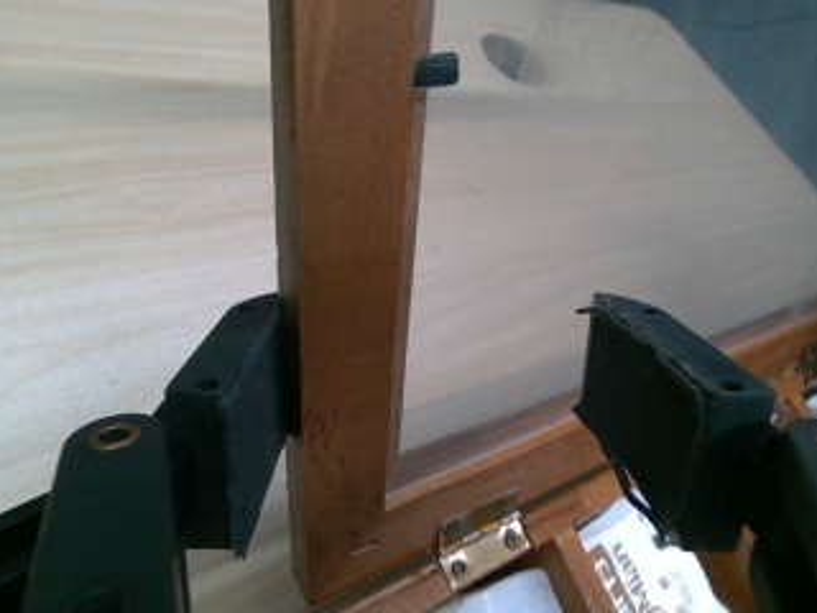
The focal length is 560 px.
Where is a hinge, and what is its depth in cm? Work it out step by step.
Pixel: (483, 537)
Opposite edges: (470, 514), (494, 568)
Span in pixels = √((494 − 470)² + (568 − 514)²) = 59 px
Actual span ≈ 1.3 cm
Distance = focal length × actual span ÷ span in pixels = 560 × 1.3 ÷ 59 = 12.3 cm
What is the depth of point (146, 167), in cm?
20.7
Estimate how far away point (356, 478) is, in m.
0.092
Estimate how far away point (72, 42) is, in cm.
22.3
